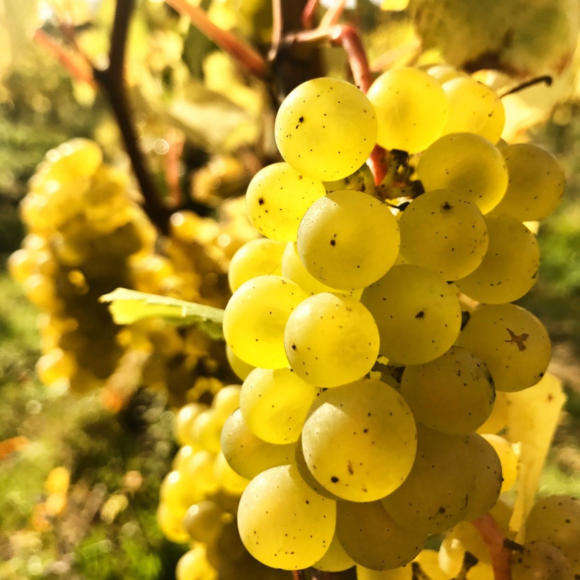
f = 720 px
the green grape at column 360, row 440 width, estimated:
1.5 centimetres
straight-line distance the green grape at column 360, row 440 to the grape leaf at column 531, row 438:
4.2 centimetres
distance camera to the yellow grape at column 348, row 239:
9.4 centimetres
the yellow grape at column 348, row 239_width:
1.3 centimetres
